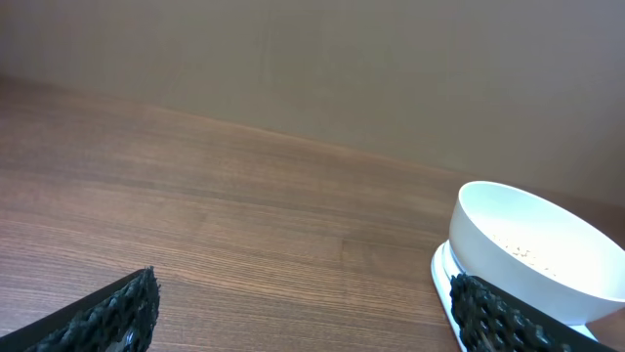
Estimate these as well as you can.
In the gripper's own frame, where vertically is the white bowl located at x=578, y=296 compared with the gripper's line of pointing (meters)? Down by 0.117 metres.
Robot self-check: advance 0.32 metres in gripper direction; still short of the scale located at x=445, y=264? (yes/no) No.
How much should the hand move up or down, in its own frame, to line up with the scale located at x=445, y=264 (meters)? Down by 0.161 metres.
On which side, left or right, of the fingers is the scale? Right.
